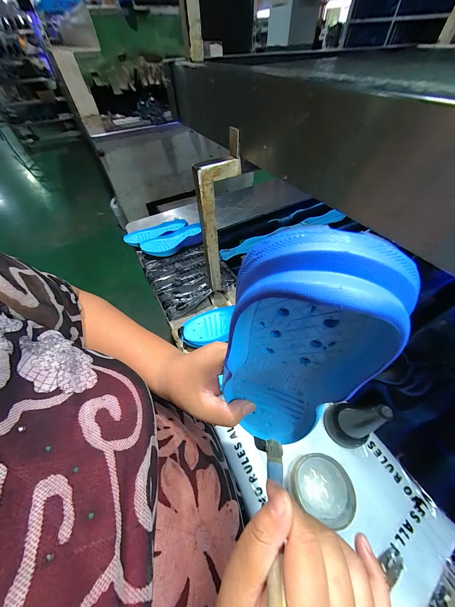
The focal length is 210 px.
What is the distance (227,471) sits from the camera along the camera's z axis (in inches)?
10.94

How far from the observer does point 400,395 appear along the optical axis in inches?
17.19

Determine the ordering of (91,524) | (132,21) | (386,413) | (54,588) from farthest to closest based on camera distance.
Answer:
(132,21) → (386,413) → (91,524) → (54,588)

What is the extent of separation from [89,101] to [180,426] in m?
1.921

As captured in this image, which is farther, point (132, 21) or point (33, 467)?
point (132, 21)

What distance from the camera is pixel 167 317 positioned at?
0.553 meters

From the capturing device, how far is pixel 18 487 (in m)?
0.102

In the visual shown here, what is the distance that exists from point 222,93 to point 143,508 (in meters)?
0.549

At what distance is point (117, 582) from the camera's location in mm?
114

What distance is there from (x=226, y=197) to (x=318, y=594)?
100.6 centimetres

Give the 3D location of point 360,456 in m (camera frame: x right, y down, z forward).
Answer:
(0.228, 0.261, 0.355)

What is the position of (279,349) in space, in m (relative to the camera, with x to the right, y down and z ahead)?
(0.032, 0.028, 0.127)

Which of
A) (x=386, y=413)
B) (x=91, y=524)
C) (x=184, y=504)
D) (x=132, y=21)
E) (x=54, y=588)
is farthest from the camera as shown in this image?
(x=132, y=21)

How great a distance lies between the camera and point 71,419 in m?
0.133

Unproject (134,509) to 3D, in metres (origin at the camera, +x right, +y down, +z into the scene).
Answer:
(-0.062, 0.137, 0.138)

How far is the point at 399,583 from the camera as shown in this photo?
27.4 centimetres

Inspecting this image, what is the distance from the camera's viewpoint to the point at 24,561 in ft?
0.307

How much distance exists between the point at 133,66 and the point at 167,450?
6.078 ft

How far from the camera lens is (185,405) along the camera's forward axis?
211 millimetres

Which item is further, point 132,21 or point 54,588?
point 132,21

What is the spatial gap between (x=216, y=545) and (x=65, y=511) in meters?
0.171

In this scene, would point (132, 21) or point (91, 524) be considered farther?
point (132, 21)

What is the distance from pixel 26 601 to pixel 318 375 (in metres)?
0.172
